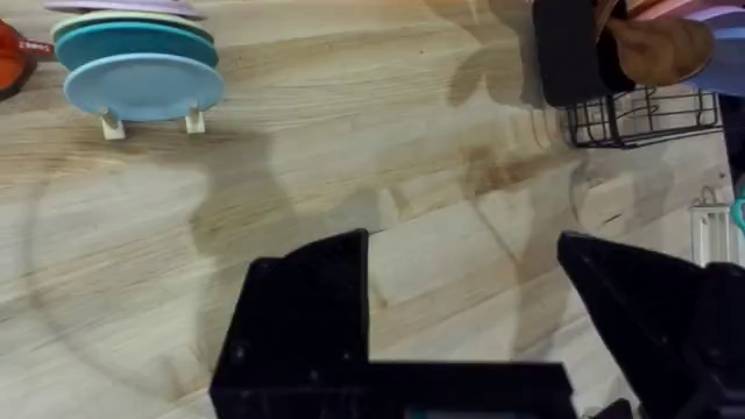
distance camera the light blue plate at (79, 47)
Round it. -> 11 inches
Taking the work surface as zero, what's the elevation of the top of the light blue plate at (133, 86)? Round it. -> 5 inches
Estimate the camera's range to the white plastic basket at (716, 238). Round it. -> 29 inches
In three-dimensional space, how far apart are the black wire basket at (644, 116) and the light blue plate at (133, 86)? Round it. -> 29 inches
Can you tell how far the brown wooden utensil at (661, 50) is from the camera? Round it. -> 16 inches
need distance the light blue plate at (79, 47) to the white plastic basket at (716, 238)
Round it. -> 37 inches
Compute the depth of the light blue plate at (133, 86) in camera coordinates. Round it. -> 13 inches
